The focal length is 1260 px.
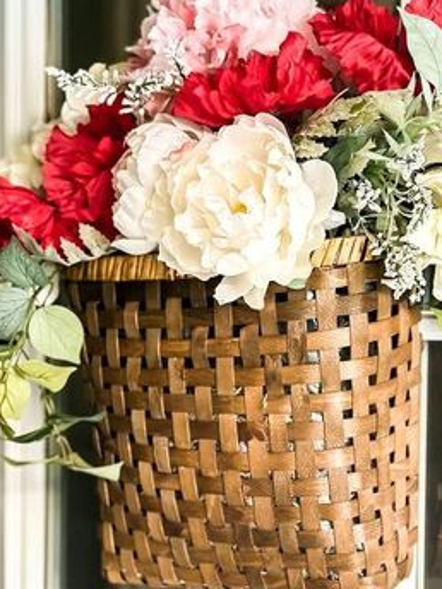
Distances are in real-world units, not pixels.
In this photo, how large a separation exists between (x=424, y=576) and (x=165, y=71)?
1.56 feet

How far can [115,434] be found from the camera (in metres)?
1.04

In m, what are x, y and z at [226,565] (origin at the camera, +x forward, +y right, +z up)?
(0.99, 0.00, -0.22)

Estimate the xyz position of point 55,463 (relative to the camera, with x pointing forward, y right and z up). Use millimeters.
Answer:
(1096, -145, -148)

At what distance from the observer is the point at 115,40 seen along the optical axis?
122 centimetres

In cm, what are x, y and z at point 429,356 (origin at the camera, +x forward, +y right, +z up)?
(107, 18, -5)

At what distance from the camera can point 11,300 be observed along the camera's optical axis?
0.97 metres

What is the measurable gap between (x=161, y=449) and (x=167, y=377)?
0.20ft

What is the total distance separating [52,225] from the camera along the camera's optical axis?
0.99m

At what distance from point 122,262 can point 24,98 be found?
0.32 m

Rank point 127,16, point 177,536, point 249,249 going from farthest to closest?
1. point 127,16
2. point 177,536
3. point 249,249

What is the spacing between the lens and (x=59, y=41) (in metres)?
1.24

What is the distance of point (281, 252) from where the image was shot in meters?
0.85

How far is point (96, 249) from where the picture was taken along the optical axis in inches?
38.4

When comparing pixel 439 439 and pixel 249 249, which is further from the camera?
pixel 439 439

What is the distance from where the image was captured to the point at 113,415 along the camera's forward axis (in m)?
1.03

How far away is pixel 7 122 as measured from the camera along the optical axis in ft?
4.00

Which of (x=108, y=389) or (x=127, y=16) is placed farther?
(x=127, y=16)

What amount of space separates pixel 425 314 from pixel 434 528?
18cm

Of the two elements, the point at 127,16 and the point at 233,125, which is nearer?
the point at 233,125

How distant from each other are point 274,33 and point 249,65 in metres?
0.07

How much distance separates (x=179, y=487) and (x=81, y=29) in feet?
1.61

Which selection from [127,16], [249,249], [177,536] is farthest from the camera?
[127,16]
